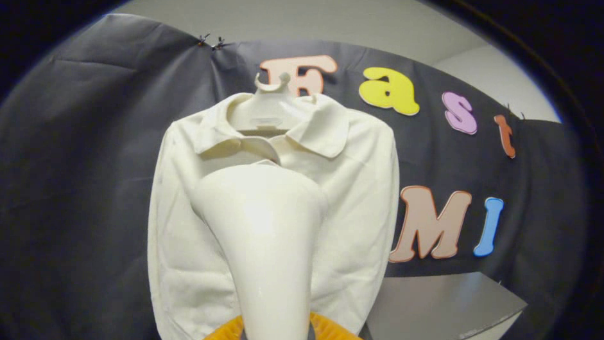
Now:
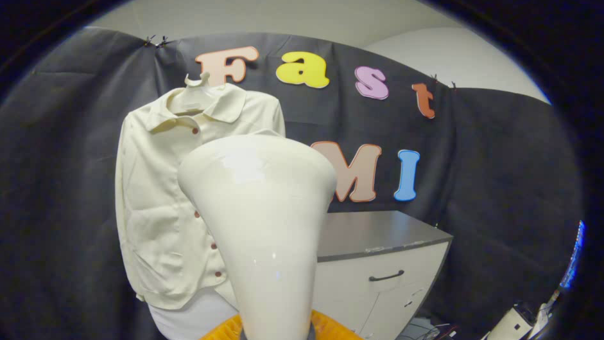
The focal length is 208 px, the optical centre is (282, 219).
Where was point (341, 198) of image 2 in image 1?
[422, 254]
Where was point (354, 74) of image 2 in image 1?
[442, 100]
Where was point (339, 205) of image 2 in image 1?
[419, 264]
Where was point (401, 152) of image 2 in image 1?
[488, 201]
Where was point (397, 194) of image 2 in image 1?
[477, 249]
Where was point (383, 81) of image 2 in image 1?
[470, 111]
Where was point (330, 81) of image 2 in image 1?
[421, 108]
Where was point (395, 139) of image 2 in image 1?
[484, 184]
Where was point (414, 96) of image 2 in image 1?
[497, 130]
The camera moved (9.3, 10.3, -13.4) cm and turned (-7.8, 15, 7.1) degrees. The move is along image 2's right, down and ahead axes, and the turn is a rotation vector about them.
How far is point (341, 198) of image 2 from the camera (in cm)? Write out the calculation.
Same point in image 1: (422, 254)
Lens distortion: too large to triangulate
Depth ≈ 86.7 cm
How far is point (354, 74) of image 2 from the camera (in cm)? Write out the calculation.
Same point in image 1: (442, 100)
Lens distortion: too large to triangulate
Depth ≈ 67.7 cm
